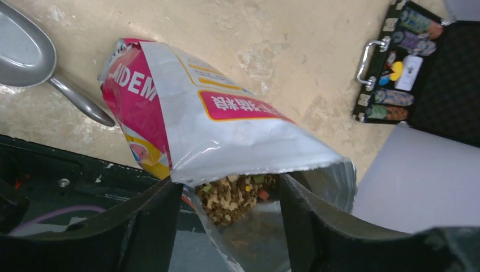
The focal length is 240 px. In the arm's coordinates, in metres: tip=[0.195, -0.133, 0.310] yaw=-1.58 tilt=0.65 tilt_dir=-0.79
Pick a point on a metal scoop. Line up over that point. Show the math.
Metal scoop: at (27, 48)
Going straight down, the gripper lands at: (148, 88)
Gap right in the picture ~ -0.139 m
Gap up in the picture ~ 0.064 m
Picture right, in the arm's axes = (cos(yaw), sin(yaw)) = (cos(-1.58), sin(-1.58)) = (-0.009, -1.000)
Picture up, in the arm's axes = (-sin(yaw), cos(yaw)) = (1.000, -0.009)
Move = gap right * picture right + gap up * picture up = -0.139 * (-0.009, -1.000) + 0.064 * (1.000, -0.009) = (0.065, 0.138) m
Target = tip + move = (0.195, -0.133) + (0.065, 0.138) = (0.260, 0.005) m
Length of the move = sqrt(0.065**2 + 0.138**2) = 0.153 m
Already lined up (within 0.02 m)? 0.153 >= 0.02, so no
